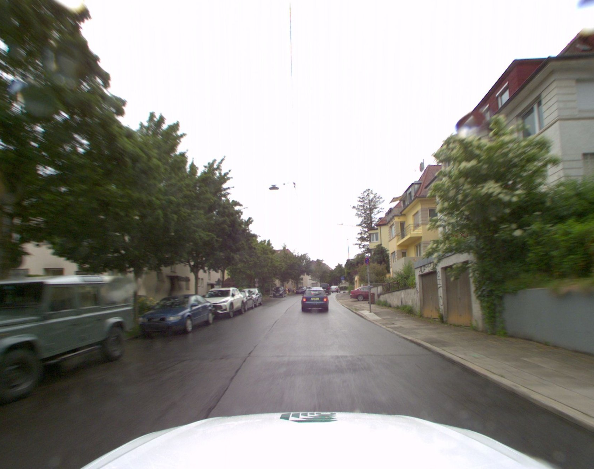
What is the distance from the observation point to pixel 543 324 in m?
7.48

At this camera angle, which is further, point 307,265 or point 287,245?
point 287,245

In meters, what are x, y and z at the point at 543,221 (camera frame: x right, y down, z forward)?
(6.61, -0.31, 9.19)

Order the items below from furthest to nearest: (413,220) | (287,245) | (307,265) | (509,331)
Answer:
(287,245) → (307,265) → (413,220) → (509,331)

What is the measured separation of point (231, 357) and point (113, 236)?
7843 millimetres

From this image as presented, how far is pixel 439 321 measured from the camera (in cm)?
1293

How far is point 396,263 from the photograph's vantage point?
34.1 m

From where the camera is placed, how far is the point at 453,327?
11086 millimetres

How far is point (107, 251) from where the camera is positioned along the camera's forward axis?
13.2 metres

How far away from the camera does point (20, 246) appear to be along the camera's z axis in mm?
8425

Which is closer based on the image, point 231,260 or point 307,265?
point 231,260

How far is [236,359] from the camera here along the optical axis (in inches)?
267

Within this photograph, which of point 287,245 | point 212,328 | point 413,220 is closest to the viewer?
point 212,328

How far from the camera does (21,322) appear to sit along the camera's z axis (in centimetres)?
551

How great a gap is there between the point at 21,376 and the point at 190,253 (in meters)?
15.3

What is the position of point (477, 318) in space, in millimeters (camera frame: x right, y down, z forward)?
(5627, 2582, 10307)

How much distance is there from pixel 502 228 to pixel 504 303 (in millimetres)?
2015

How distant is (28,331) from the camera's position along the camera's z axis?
544 cm

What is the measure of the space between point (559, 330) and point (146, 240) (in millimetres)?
14481

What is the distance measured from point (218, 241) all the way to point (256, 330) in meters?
13.3

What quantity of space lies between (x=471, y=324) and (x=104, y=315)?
10.4m

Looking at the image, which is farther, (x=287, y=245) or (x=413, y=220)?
(x=287, y=245)

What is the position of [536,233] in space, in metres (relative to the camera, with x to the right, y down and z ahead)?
(6.00, 0.00, 8.54)
